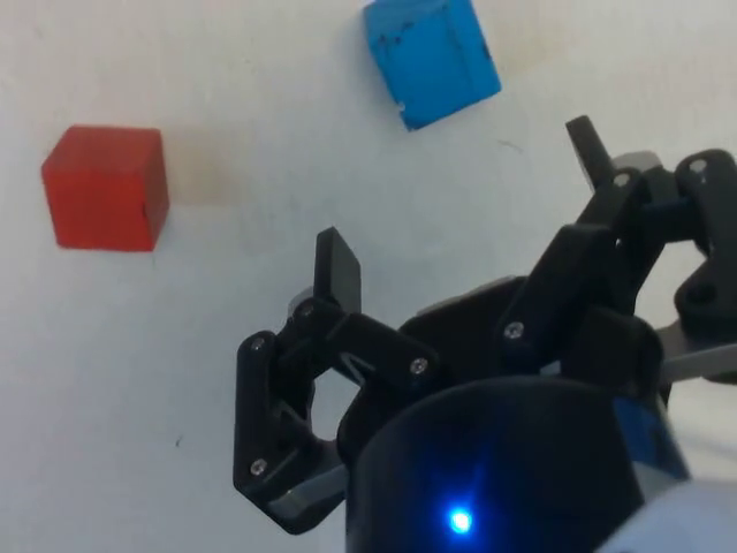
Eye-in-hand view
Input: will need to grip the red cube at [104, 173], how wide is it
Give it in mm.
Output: 65 millimetres.
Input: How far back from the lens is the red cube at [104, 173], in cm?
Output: 34.7 centimetres.
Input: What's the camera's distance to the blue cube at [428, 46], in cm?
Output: 31.4 centimetres.
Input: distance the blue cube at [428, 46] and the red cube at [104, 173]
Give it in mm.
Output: 169 millimetres.
